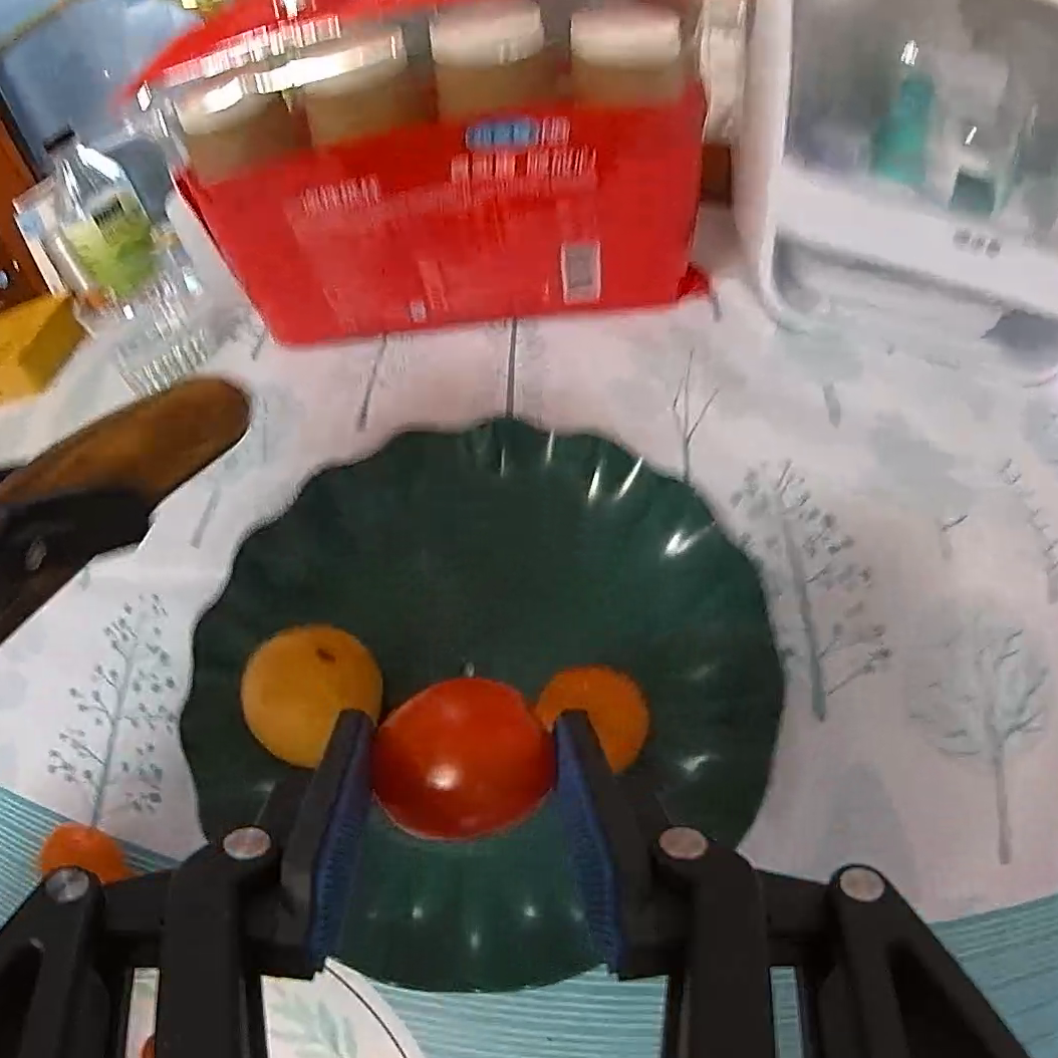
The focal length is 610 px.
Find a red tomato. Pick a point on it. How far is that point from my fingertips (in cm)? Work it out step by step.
Where the fingertips would meet: at (467, 734), depth ≈ 12.9 cm
Red tomato: at (462, 761), depth ≈ 10.8 cm
Ahead = object depth − fingertip depth = 10.8 − 12.9 = -2.1 cm
Right of the fingertips ≈ -0.1 cm
Down from the fingertips ≈ -0.1 cm
Distance = √(ahead² + right² + down²) = √((-2.1)² + (-0.1)² + (-0.1)²) = 2.1 cm
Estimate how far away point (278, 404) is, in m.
0.365
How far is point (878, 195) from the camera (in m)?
0.212
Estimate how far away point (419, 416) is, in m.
0.335
